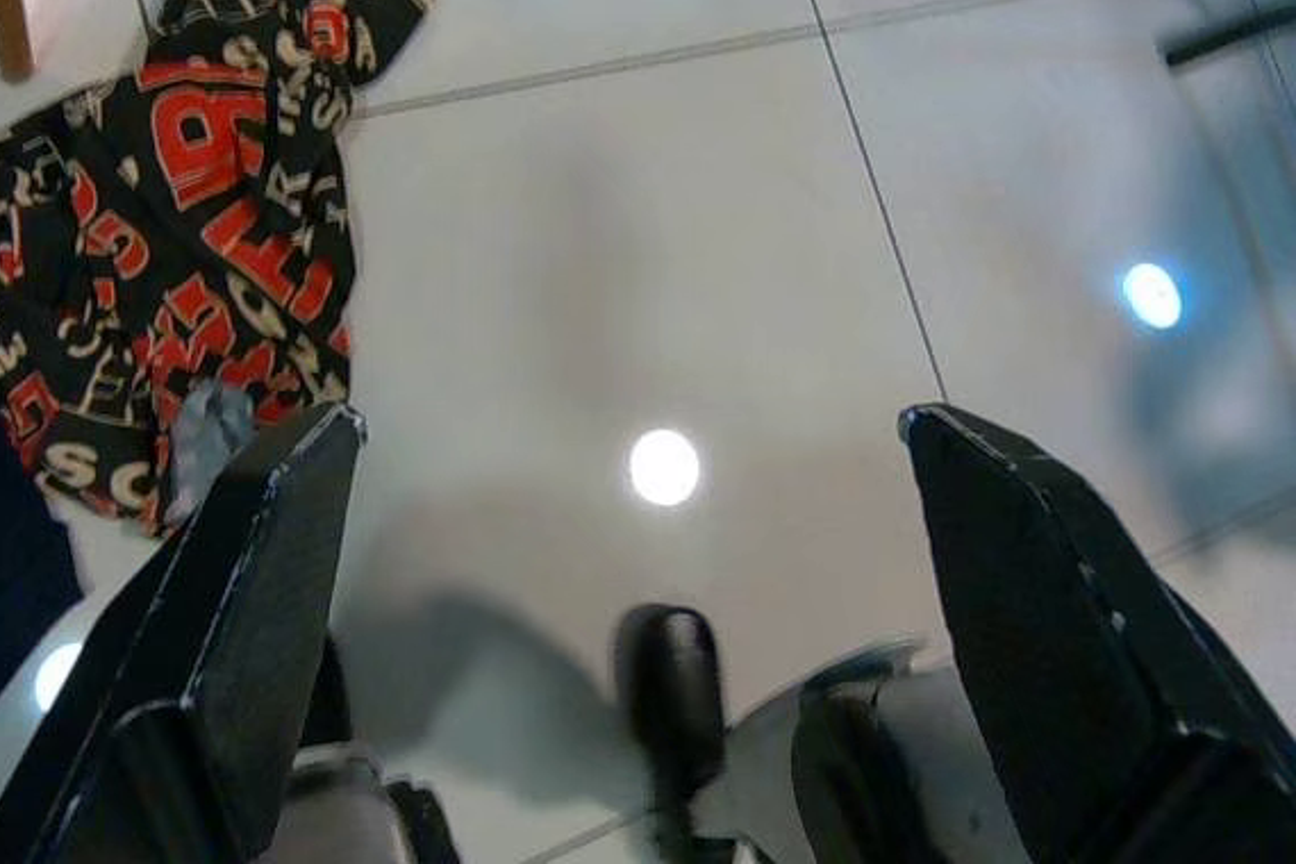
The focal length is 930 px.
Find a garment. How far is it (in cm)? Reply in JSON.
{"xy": [155, 228], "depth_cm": 60.6}
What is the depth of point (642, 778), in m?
0.680
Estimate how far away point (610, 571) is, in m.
0.704
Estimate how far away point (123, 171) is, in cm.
59.5
